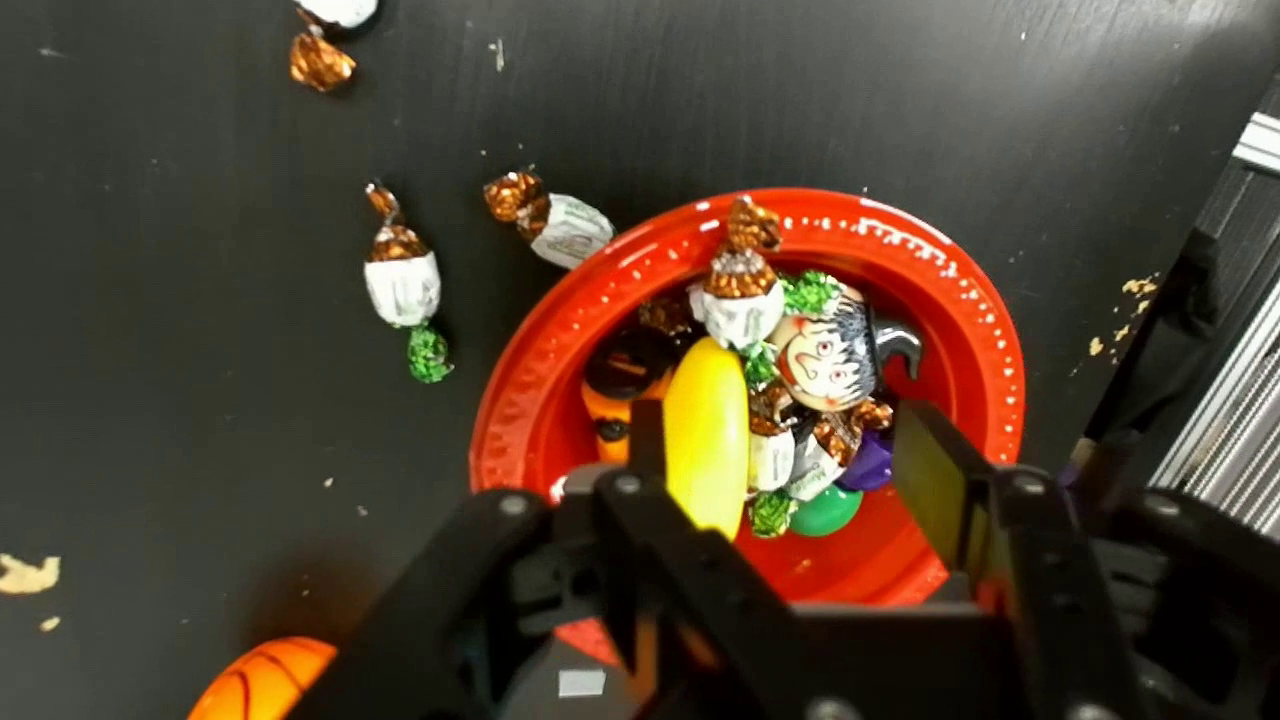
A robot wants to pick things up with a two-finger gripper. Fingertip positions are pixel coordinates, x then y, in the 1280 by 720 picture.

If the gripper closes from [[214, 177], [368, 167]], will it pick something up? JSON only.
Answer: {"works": false, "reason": "misses"}

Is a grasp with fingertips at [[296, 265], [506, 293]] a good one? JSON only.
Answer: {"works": true}

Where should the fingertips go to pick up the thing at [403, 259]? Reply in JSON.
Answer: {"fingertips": [[337, 287], [476, 279]]}

